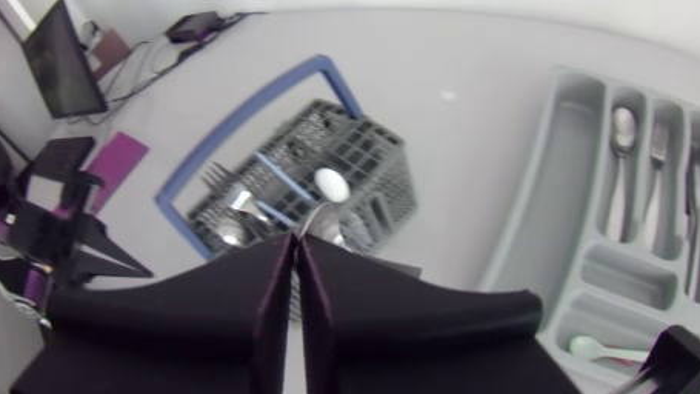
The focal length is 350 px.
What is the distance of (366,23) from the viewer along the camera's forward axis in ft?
2.380

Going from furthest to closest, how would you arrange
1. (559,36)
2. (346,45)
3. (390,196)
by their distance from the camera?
1. (346,45)
2. (559,36)
3. (390,196)

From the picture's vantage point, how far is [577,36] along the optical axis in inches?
19.64

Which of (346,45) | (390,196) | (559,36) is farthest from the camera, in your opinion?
(346,45)

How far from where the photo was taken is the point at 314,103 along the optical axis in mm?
418

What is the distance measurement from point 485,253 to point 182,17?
52.95 inches

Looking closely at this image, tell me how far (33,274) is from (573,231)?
72.7 centimetres

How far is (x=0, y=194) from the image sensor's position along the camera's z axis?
0.198 metres

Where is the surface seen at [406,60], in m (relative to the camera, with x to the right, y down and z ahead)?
(0.110, -0.246, 0.605)

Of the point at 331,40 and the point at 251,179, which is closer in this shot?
the point at 251,179

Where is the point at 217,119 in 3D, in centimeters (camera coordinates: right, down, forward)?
(-28.1, -16.3, 69.5)

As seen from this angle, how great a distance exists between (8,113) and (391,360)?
4.883 meters

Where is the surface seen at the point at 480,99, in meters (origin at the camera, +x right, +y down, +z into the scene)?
(0.204, -0.142, 0.496)

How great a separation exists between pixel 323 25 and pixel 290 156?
55.1 cm

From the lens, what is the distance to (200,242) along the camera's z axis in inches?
12.13

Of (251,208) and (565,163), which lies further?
(565,163)

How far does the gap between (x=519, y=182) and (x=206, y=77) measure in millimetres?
788

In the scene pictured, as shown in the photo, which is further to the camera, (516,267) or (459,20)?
(459,20)

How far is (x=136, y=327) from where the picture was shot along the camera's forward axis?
35mm

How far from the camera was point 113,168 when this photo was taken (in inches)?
28.80

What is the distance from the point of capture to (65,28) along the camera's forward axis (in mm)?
659

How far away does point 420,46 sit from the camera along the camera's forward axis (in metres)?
0.615

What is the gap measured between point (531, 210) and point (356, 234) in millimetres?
208
